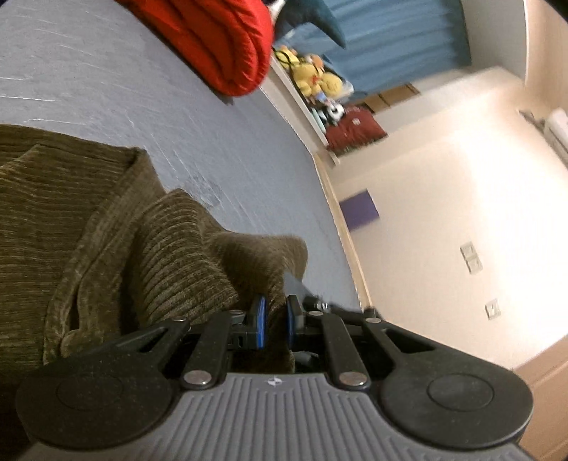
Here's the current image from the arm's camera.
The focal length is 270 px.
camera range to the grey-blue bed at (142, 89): 344mm
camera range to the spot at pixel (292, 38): 1405mm
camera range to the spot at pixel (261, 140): 801mm
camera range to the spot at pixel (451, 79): 1614mm
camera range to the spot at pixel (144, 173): 252mm
